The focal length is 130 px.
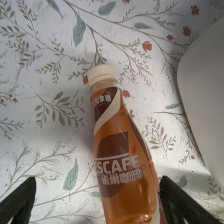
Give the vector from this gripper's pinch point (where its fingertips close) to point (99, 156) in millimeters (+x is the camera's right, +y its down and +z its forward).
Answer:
(-1, -11, 27)

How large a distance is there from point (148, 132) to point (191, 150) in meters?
0.068

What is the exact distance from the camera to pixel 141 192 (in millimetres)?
105

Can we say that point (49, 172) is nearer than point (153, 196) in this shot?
No

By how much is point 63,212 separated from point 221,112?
0.193m

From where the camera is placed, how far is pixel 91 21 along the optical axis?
0.169m

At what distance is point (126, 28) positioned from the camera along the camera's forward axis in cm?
18.3

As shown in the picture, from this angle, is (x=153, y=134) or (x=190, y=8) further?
(x=190, y=8)

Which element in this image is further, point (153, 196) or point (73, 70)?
point (73, 70)

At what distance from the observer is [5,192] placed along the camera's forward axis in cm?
12.4

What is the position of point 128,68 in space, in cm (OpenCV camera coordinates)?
(2.2, -5.6, 17.8)

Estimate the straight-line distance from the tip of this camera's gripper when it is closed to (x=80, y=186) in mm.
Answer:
67

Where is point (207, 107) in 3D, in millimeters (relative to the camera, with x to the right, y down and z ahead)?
(100, -4, 148)

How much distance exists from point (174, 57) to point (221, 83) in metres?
0.089

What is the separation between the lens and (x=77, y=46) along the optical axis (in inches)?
6.32

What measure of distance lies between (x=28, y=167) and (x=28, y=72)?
0.104m

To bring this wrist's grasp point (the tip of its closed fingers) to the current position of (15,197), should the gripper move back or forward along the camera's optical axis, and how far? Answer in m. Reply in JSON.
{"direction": "back", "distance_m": 0.027}

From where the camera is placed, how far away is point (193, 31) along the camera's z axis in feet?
0.704

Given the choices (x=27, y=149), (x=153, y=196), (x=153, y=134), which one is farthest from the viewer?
(x=153, y=134)

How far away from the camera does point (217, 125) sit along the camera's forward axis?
144 mm

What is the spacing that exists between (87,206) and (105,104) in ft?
0.379

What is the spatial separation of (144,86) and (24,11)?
18.0 centimetres

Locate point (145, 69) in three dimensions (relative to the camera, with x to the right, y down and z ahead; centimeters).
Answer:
(4.6, -5.6, 18.5)

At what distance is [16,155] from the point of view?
0.426 ft

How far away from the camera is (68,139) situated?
147 millimetres

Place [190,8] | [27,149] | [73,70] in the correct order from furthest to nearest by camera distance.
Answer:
[190,8] → [73,70] → [27,149]

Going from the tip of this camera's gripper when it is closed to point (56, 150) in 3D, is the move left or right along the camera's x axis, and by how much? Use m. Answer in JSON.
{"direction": "left", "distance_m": 0.053}
